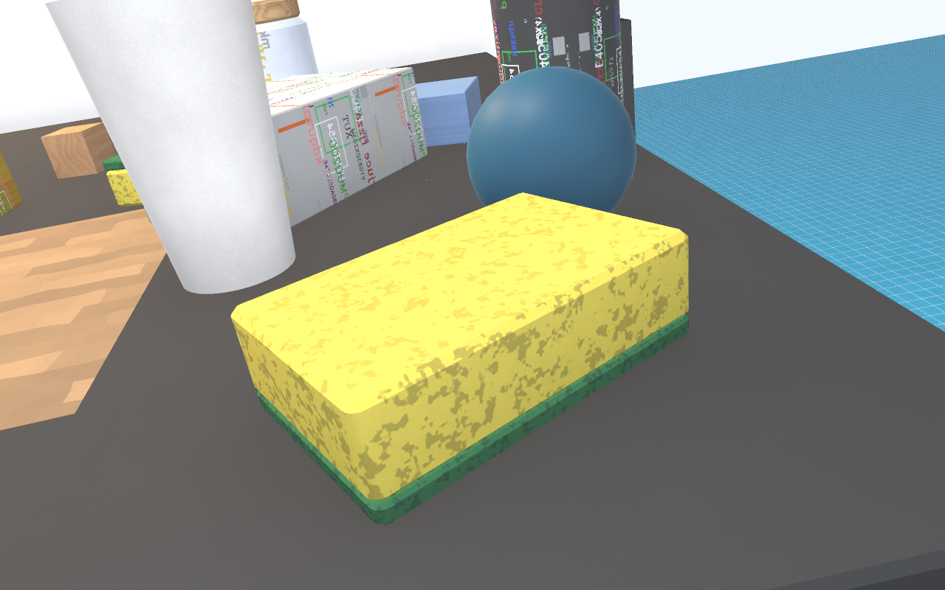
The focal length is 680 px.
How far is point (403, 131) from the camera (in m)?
0.410
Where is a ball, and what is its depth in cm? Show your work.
Pixel: (552, 141)
Edge pixels: (469, 134), (636, 142)
Span in the image = √((636 − 469)² + (142 − 134)²) = 167 px
True span ≈ 6.2 cm
Depth = focal length × true span ÷ span in the image = 680 × 6.2 ÷ 167 = 25.2 cm
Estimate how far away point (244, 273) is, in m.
0.278
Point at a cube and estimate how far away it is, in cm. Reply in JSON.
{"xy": [78, 150], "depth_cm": 52.6}
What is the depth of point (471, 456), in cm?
15.7
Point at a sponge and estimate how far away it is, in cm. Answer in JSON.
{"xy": [460, 341], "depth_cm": 14.9}
